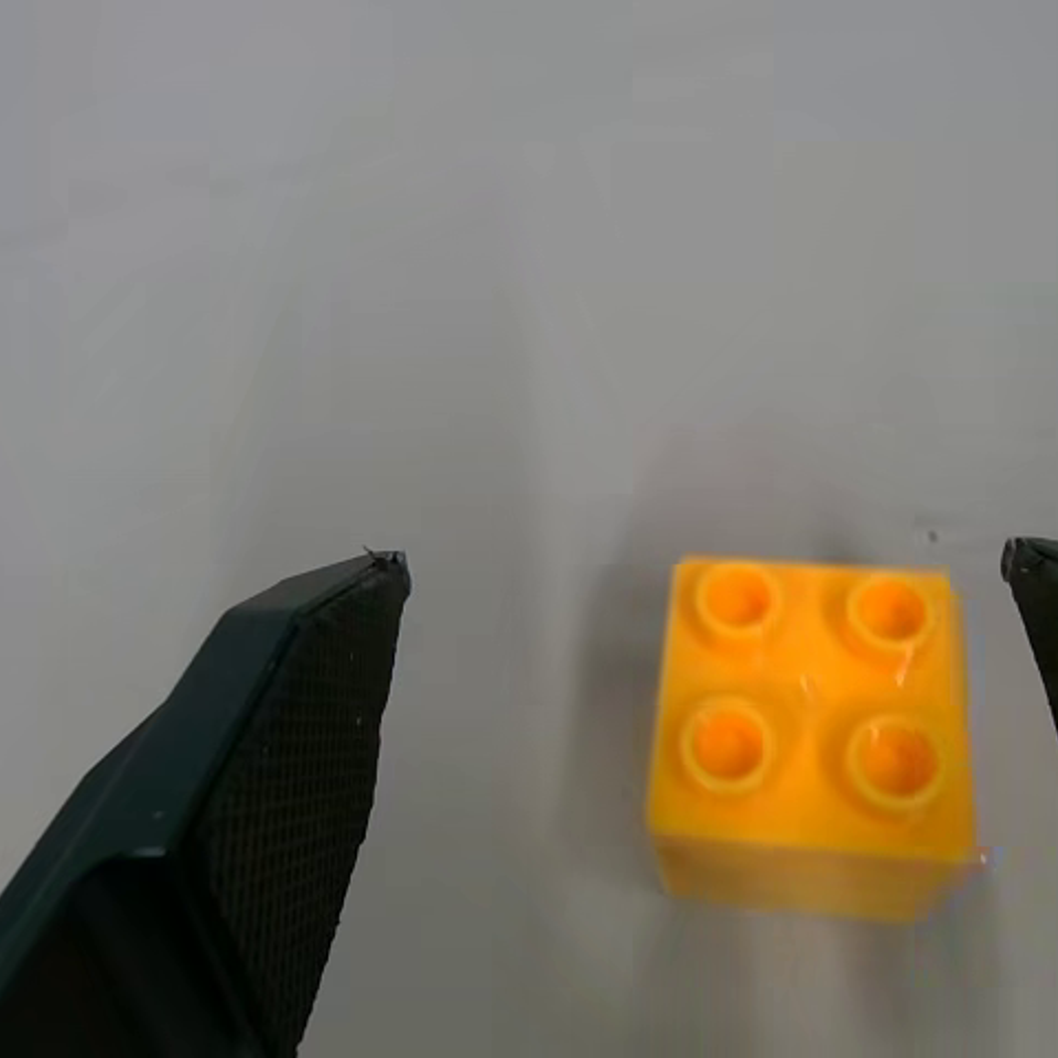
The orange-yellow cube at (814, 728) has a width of 3.5 centimeters.
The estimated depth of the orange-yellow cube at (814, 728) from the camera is 9.7 centimeters.
